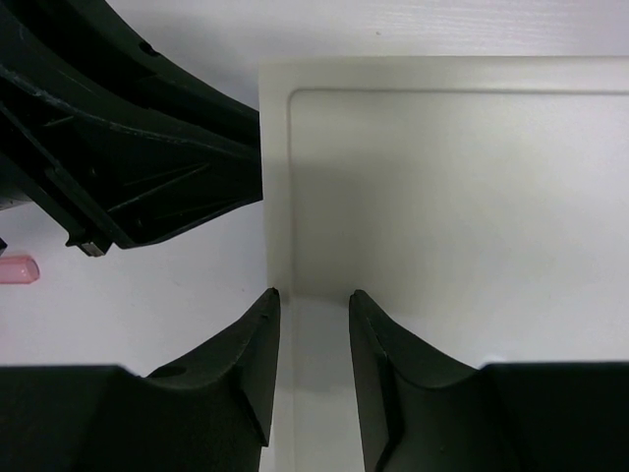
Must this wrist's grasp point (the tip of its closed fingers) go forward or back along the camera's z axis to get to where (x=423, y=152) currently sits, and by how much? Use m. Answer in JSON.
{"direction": "back", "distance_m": 0.022}

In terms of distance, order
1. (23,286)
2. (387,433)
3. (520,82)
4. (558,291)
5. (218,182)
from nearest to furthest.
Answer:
(387,433) < (520,82) < (558,291) < (218,182) < (23,286)

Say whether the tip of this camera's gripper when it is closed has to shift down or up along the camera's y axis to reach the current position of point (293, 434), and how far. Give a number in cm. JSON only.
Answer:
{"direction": "down", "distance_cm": 6.7}

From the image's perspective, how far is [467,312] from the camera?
0.143 meters

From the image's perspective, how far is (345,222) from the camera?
139mm

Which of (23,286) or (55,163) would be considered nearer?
(55,163)

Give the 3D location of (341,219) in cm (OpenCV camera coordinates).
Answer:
(0.7, -0.8, 13.9)

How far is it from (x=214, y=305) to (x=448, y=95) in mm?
294

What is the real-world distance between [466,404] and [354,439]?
0.145 metres

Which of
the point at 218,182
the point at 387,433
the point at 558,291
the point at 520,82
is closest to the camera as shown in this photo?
the point at 387,433

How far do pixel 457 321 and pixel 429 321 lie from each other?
0.010m

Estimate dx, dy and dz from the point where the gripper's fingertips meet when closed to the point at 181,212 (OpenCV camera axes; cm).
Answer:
(-6.1, -3.4, 2.7)

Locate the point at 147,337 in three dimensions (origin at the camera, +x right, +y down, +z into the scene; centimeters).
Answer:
(-17.4, 9.7, 38.5)

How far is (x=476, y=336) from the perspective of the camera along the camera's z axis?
0.145m

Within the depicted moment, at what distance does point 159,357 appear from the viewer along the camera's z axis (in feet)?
1.283

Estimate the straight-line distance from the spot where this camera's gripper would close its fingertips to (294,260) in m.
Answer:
0.016

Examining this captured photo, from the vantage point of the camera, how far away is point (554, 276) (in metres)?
0.134

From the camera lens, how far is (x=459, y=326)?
14.5 cm

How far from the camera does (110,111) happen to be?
0.142 metres

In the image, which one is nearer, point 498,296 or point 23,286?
point 498,296

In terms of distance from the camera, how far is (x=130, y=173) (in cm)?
16.2

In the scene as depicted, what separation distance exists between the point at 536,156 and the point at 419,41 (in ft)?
0.552

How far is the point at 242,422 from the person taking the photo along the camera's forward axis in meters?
0.075

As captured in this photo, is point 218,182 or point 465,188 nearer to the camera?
point 465,188

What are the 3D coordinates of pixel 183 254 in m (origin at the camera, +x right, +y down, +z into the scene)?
(-0.123, 0.012, 0.344)

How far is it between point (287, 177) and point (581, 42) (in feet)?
0.735

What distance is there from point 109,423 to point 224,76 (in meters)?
0.290
